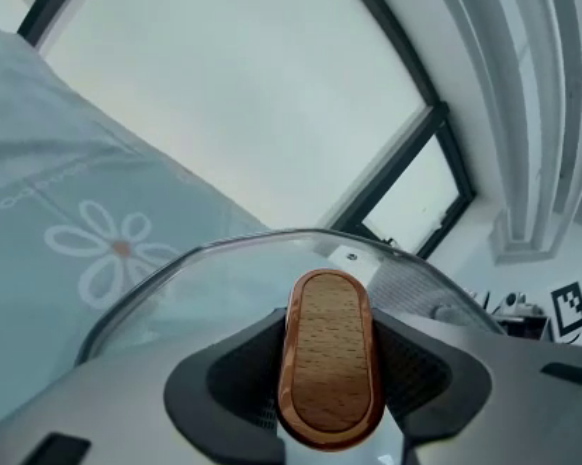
- How far is the spot at (169, 146) from me, looking through this camera? Use centimeters. Digits only.
= 76.7
- So how far away from us is the spot at (336, 11) in this picture? Use centimeters. Digits only.
= 61.0
- What's the depth of the spot at (156, 41) in this frame? Use centimeters. Digits only.
= 54.8
